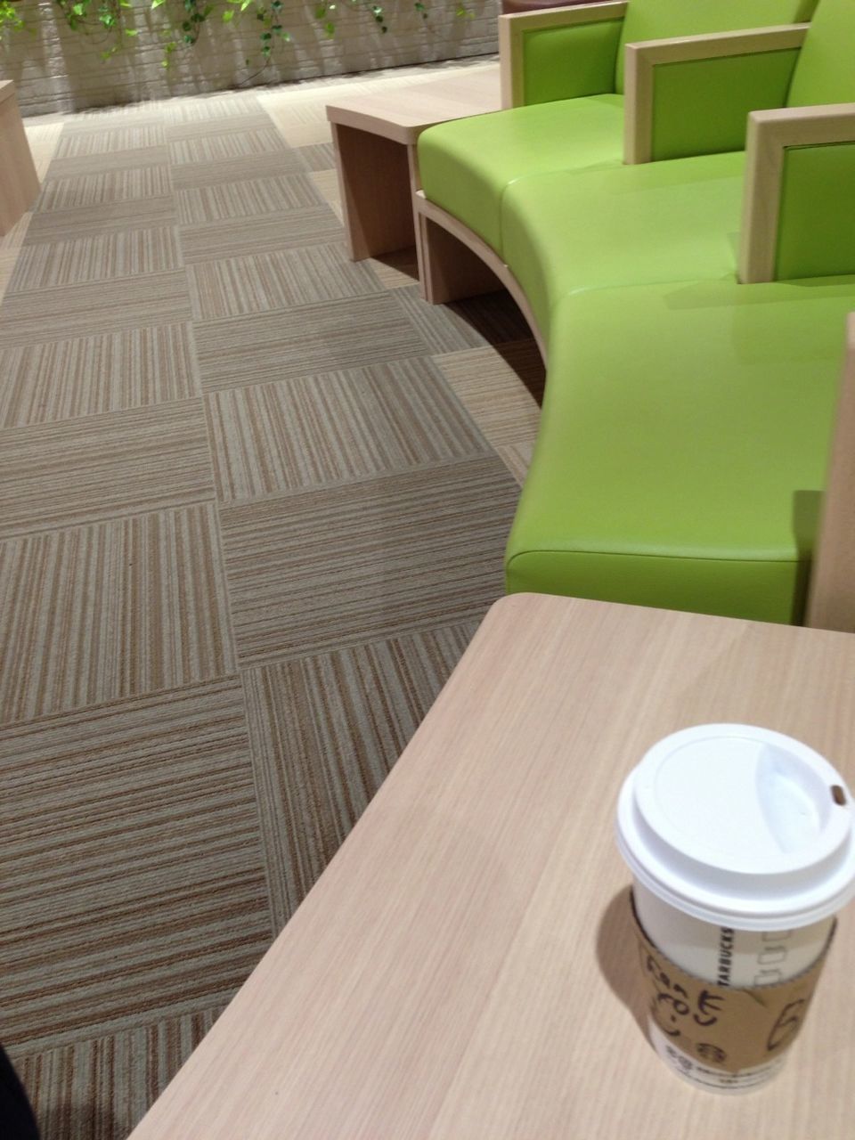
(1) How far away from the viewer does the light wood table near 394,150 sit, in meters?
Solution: roughly 4.131m
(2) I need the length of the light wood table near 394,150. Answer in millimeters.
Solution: roughly 646mm
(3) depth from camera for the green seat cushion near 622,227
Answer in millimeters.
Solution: roughly 2787mm
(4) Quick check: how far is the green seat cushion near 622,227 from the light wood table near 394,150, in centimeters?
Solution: roughly 150.9cm
